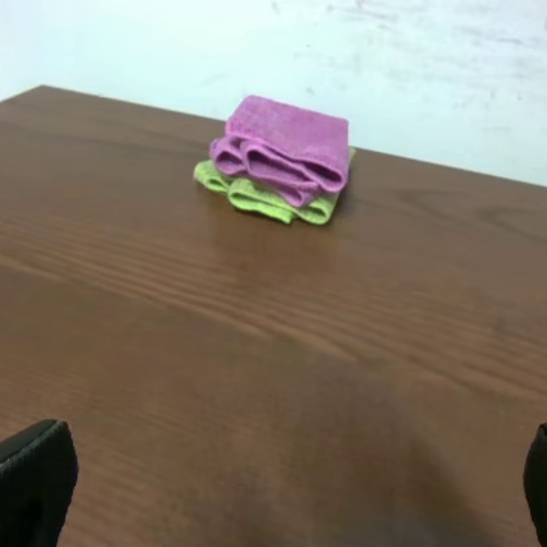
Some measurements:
- Say whether the purple cloth at 284,149 is left of the gripper. True or false?
- true
- From the wrist camera, does the yellow-green cloth at 251,196 show up left or right of the gripper?
- Relative to the gripper, the yellow-green cloth at 251,196 is on the left.
- How far does the hand have to reach forward to get level with the purple cloth at 284,149 (millimeters)? A rough figure will do.
- In the gripper's forward direction, the gap from the tips to the purple cloth at 284,149 measures 351 millimetres.
